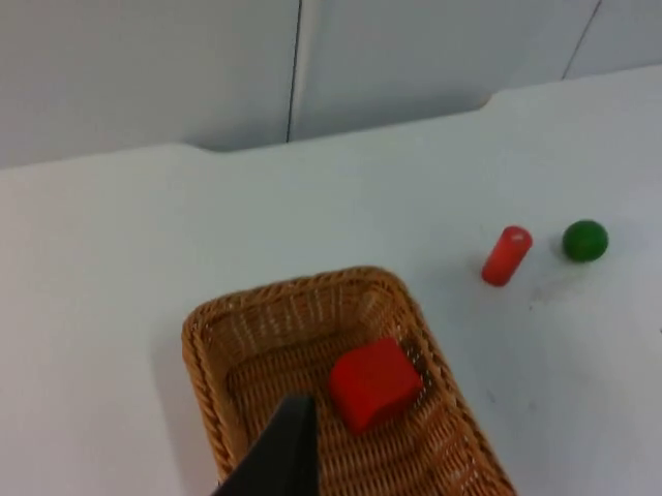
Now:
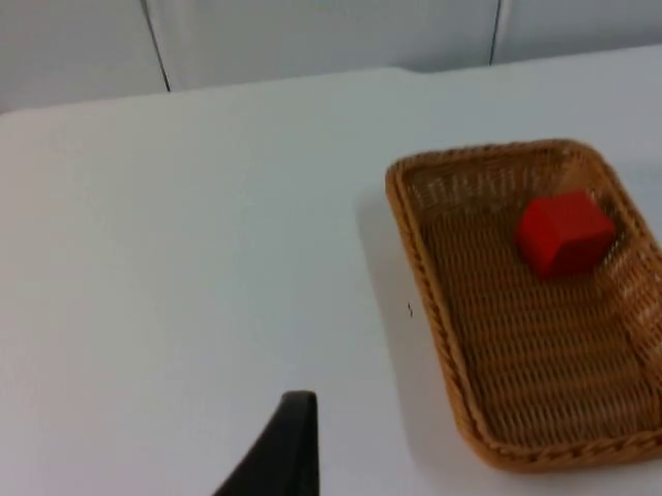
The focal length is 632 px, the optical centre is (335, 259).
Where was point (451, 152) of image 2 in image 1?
[256, 291]
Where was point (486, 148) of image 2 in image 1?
[293, 282]
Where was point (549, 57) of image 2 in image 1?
[347, 133]
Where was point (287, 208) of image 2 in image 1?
[64, 357]
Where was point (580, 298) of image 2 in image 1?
[394, 449]
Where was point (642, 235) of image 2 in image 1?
[448, 386]
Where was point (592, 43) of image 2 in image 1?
[386, 119]
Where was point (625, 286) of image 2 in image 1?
[435, 439]
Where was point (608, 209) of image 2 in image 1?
[414, 350]
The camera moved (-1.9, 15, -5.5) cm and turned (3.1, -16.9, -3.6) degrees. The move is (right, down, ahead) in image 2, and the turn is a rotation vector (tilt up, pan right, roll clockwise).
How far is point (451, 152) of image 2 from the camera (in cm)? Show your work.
Match in image 1: (256, 291)
Lens distortion: small
With the camera's turn undone = (256, 291) rotated by (-3.1, 16.9, 3.6) degrees = (441, 327)
Shift in y = 327 - 152 = 175 px
Pixels from centre = 327 - 259 = 68 px
Depth = (focal length * move down - pixels from centre * move ahead) / shift = (632 * 15 - 68 * (-5.5)) / 175 = (9480 - (-374)) / 175 = 9854 / 175 = 56.3 cm
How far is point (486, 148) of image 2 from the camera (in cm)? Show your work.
Match in image 1: (293, 282)
Lens distortion: small
With the camera's turn undone = (293, 282) rotated by (-3.1, 16.9, 3.6) degrees = (480, 321)
Shift in y = 321 - 148 = 173 px
Pixels from centre = 321 - 259 = 62 px
Depth = (focal length * move down - pixels from centre * move ahead) / shift = (632 * 15 - 62 * (-5.5)) / 173 = (9480 - (-341)) / 173 = 9821 / 173 = 56.8 cm
